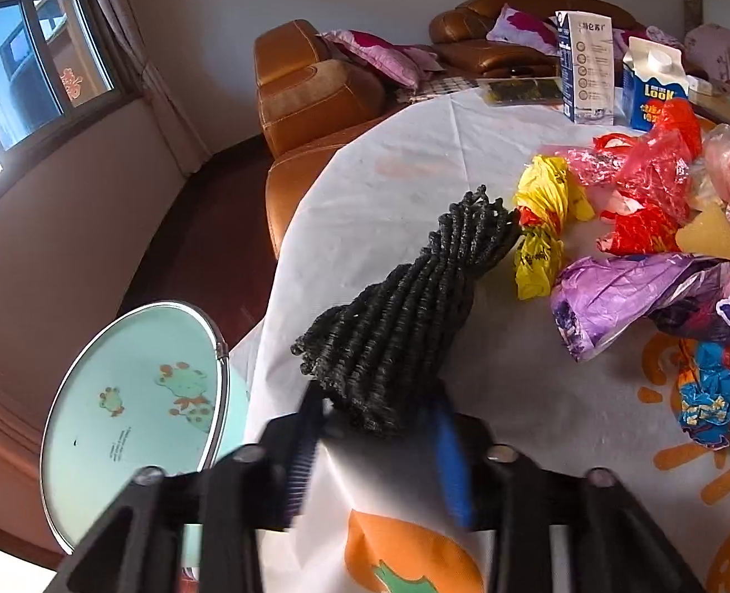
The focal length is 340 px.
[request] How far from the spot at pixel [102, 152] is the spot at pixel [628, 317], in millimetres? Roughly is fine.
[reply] 2024 millimeters
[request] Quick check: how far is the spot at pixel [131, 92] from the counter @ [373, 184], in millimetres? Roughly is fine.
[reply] 2383 millimeters
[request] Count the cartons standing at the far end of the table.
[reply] Two cartons
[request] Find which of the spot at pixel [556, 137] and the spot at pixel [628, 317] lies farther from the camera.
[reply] the spot at pixel [556, 137]
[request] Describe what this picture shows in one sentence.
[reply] A gripper is positioned around a bundle of black braided cord on a table with a white printed cloth, with colourful crumpled plastic bags and cartons nearby, a pale green round-lidded bin beside the table and brown leather seats behind.
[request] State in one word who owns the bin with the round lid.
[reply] Unknown
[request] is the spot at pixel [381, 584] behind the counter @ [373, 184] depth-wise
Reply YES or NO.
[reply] NO
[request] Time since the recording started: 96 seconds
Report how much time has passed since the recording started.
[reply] 96 seconds
